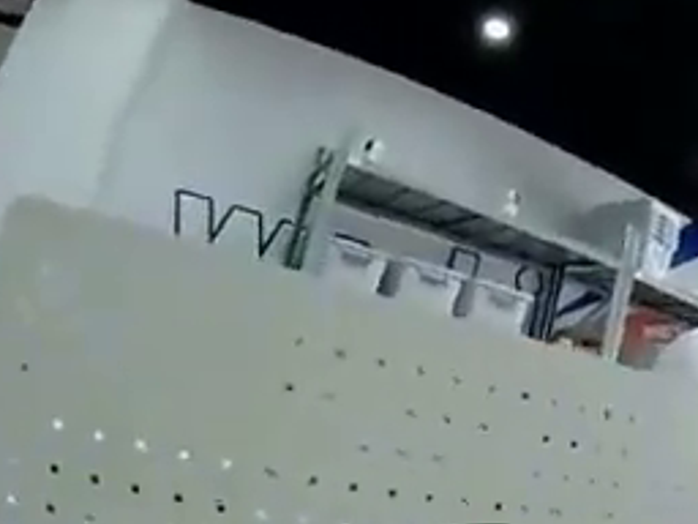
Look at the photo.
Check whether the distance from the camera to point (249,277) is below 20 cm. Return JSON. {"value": false}
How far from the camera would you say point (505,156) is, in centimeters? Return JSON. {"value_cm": 323.8}
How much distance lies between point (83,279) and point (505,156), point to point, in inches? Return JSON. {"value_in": 125.1}
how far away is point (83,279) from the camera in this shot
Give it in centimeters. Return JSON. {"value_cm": 30.3}
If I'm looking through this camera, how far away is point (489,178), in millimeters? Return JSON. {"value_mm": 3184}
